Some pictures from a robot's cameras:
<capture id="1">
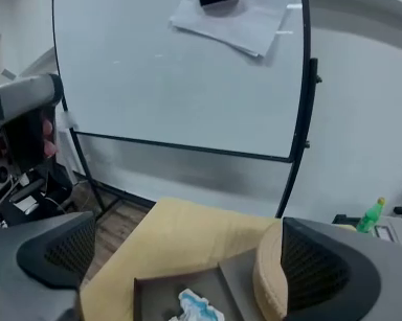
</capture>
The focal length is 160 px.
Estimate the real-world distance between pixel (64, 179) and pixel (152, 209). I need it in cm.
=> 114.0 cm
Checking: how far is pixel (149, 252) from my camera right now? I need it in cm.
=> 35.0 cm
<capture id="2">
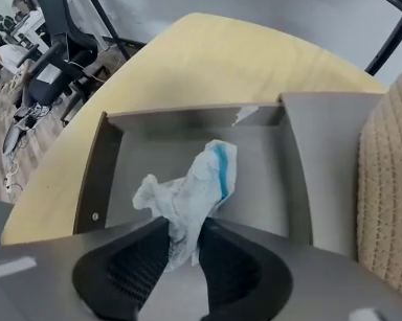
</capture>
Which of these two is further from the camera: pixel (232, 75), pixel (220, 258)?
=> pixel (232, 75)
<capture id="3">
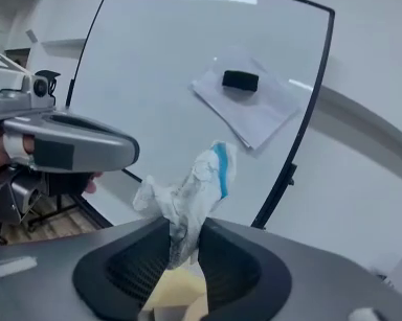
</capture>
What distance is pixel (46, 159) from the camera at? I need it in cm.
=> 7.8 cm
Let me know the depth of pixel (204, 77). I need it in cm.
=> 51.7 cm
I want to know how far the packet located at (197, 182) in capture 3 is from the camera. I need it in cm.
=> 11.1 cm
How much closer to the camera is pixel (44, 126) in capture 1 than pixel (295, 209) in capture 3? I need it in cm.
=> 69.2 cm
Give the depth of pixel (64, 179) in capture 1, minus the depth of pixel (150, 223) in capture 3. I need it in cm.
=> 95.9 cm
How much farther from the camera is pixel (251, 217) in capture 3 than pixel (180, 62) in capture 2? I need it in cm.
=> 35.6 cm
